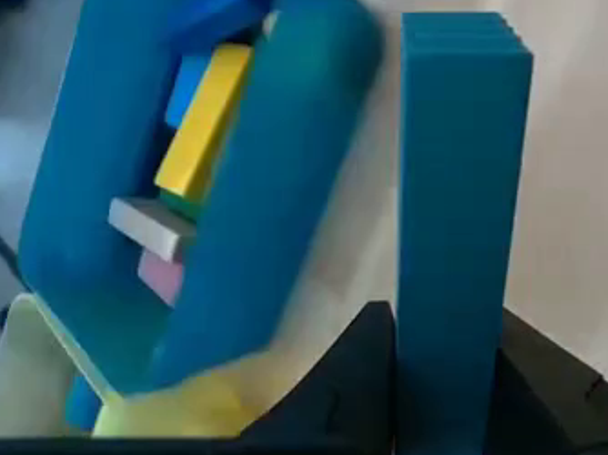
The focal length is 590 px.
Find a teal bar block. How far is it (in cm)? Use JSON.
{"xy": [461, 242], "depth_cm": 7.2}
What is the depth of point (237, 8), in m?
0.26
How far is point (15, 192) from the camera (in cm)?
245.2
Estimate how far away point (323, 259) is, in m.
0.27
